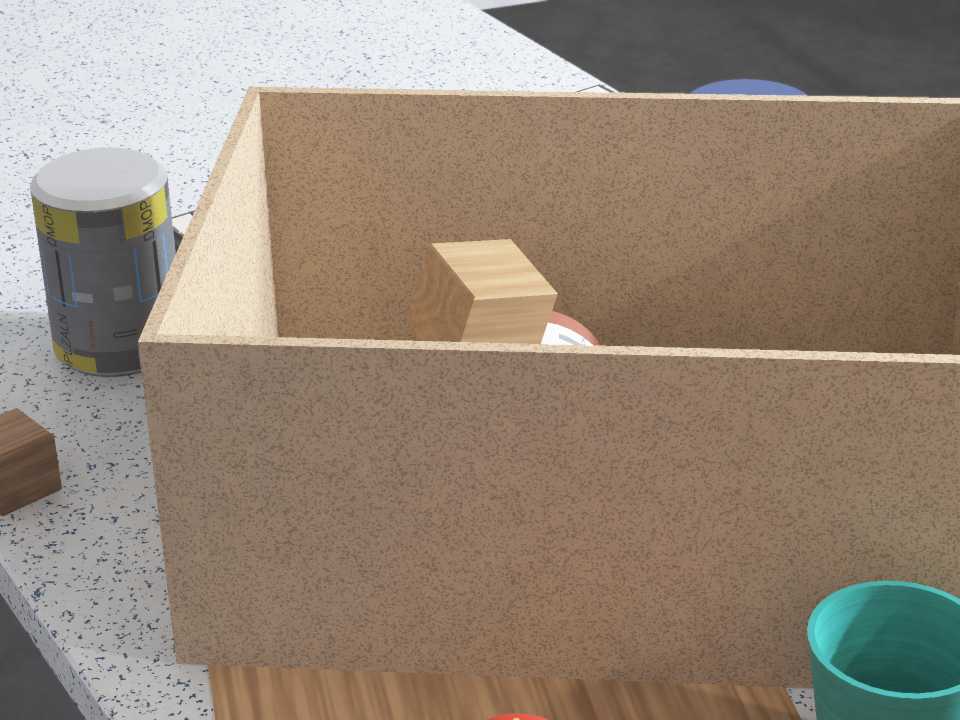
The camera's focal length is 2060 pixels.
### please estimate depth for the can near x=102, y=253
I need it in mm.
1104

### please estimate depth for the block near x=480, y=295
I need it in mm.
938

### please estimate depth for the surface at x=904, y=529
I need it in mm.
864

